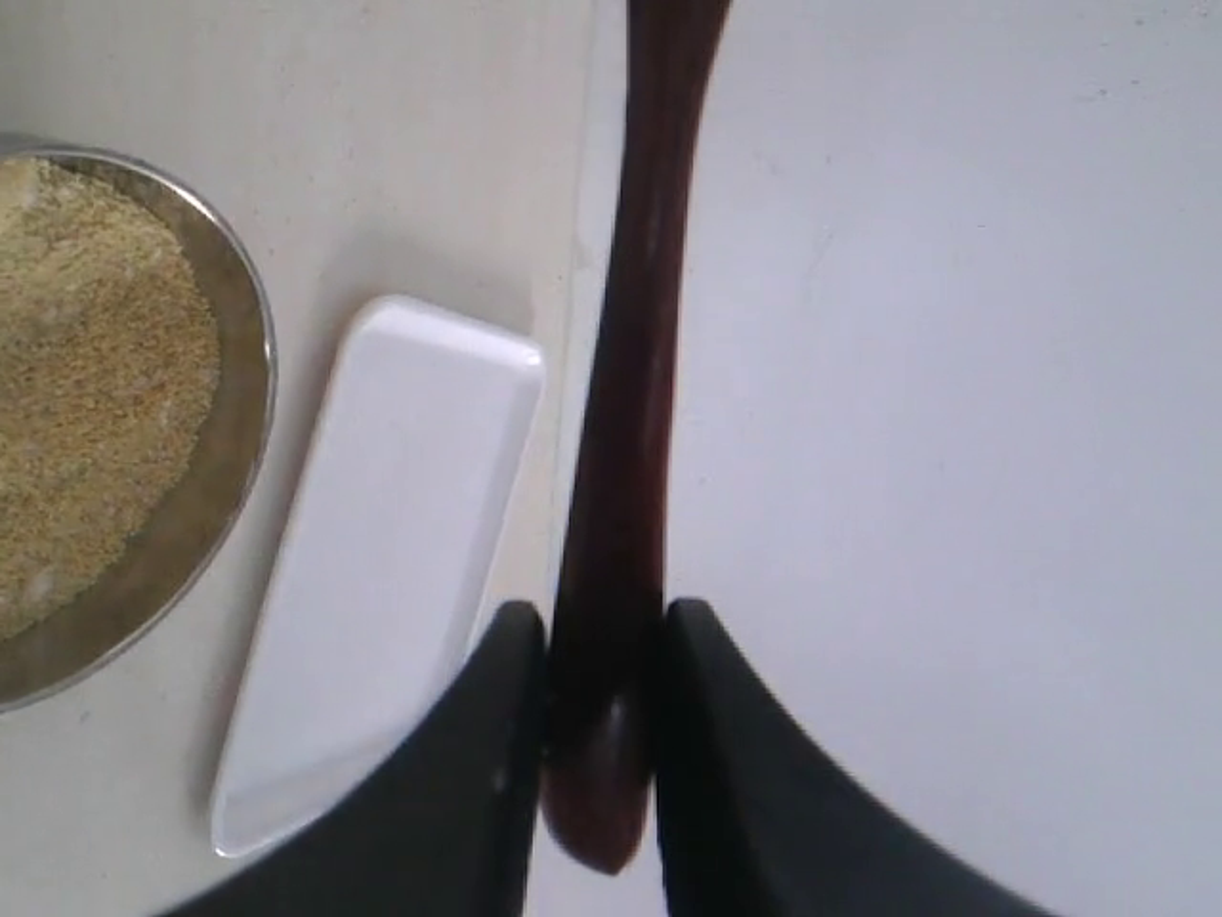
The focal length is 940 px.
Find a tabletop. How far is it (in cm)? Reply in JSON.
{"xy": [955, 478], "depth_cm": 52.0}
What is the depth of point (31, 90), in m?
0.26
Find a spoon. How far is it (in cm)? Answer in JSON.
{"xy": [638, 383], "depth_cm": 11.2}
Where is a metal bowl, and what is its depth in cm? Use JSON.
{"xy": [237, 383], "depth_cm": 27.4}
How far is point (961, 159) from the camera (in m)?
0.47
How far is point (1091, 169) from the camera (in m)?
0.44
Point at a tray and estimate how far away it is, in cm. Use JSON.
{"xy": [382, 574], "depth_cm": 48.6}
